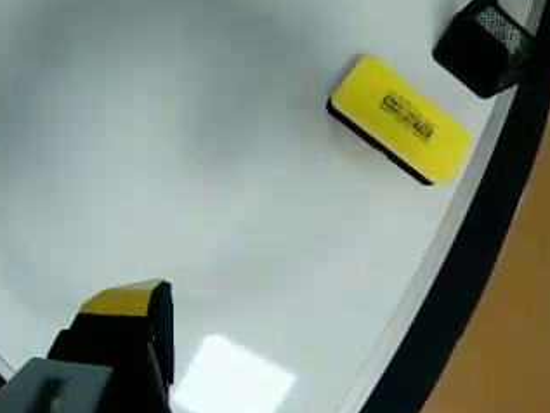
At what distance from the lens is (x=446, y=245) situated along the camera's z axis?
0.27 metres

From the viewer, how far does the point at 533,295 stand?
1.11 meters

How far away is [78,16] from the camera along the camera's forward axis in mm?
256

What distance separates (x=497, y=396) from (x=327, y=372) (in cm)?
126.9

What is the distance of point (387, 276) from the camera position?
0.27 meters

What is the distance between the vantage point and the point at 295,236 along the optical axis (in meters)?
0.26

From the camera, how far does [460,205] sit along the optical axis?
27.8 centimetres

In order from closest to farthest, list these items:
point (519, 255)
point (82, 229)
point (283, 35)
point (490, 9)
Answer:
point (490, 9), point (82, 229), point (283, 35), point (519, 255)

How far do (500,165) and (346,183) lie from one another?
0.15 metres

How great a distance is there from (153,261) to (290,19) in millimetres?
215

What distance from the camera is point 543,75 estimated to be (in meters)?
0.30

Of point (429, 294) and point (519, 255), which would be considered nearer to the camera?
point (429, 294)

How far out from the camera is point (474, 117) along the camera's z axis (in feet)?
0.93

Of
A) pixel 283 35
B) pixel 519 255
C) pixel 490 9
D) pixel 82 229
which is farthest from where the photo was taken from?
pixel 519 255

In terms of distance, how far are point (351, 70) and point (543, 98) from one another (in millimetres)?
224

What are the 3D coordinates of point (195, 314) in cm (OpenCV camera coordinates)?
(-6.0, 7.8, 25.3)

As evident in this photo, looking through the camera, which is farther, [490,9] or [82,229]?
[82,229]

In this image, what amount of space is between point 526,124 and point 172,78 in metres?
0.33

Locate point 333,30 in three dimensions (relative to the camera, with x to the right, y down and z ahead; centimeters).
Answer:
(4.5, -14.5, 27.6)

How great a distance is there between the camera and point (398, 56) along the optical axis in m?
0.28

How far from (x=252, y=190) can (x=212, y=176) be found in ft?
0.10

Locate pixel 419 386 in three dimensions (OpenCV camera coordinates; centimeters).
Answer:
(10.7, 15.7, 26.7)
